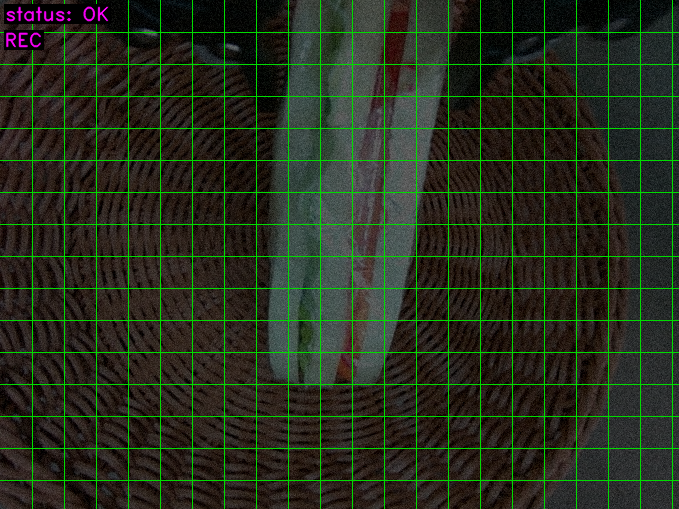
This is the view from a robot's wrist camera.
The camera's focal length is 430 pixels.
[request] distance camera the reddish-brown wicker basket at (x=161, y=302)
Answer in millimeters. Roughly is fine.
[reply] The reddish-brown wicker basket at (x=161, y=302) sits about 200 mm away.
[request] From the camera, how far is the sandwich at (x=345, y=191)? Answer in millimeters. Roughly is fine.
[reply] 138 mm or so.
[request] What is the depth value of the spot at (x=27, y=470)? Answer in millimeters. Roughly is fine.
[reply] The spot at (x=27, y=470) sits about 139 mm away.
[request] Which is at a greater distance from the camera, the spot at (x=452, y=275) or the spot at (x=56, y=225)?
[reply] The spot at (x=452, y=275) is the more distant one.
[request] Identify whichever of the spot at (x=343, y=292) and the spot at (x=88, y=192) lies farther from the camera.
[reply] The spot at (x=88, y=192), it's more distant.
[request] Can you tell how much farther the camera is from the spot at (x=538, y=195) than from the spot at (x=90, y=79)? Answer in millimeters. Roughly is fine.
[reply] The spot at (x=538, y=195) sits 45 mm further back.
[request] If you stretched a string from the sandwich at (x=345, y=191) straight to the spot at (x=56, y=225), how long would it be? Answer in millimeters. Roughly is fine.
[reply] 136 mm
